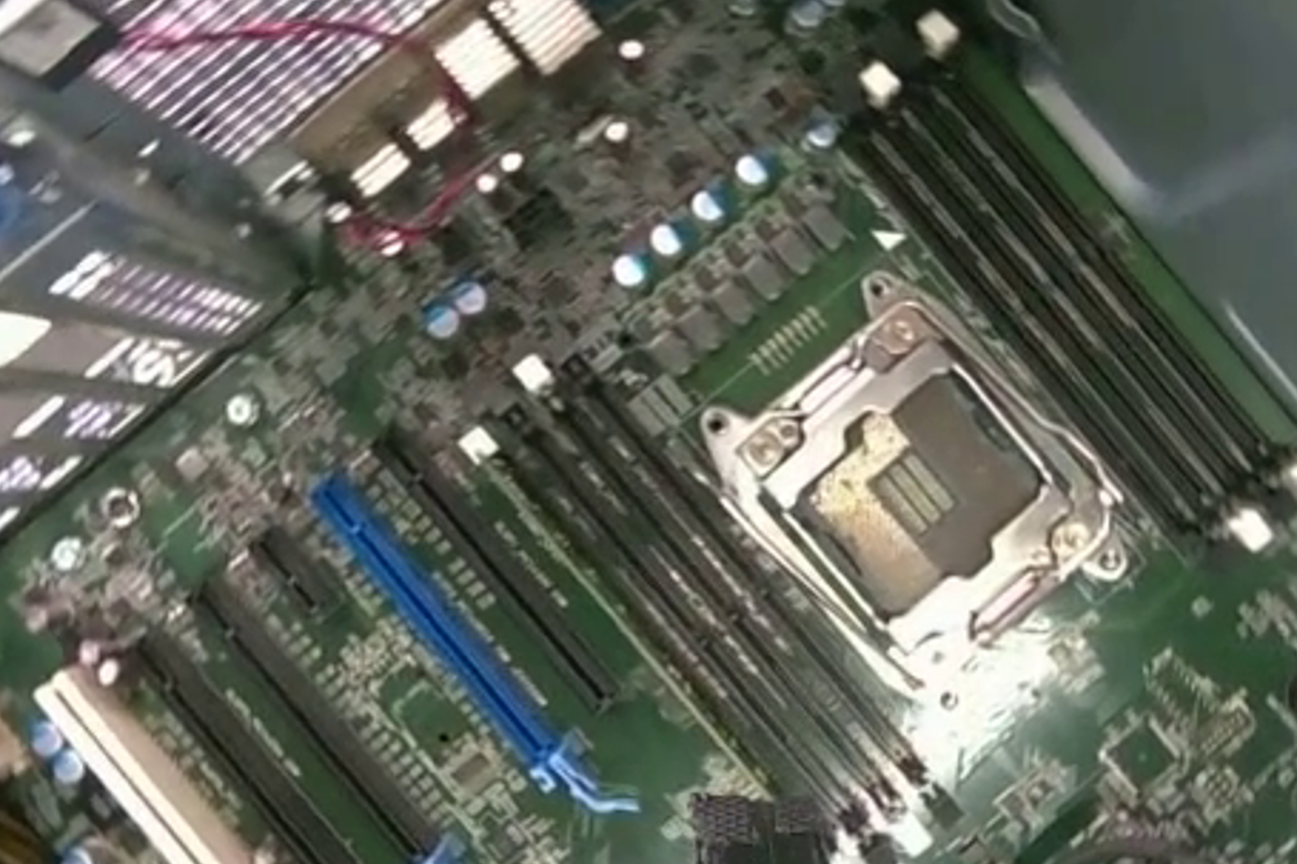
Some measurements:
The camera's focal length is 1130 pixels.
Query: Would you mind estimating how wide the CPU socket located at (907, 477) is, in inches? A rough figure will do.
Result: 3
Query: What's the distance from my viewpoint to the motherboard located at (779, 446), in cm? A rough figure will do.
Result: 29
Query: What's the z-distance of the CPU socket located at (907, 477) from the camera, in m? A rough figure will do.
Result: 0.30
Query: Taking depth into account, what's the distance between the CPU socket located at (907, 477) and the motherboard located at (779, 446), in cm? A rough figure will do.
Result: 4
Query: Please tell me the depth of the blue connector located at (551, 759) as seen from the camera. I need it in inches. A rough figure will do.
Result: 11
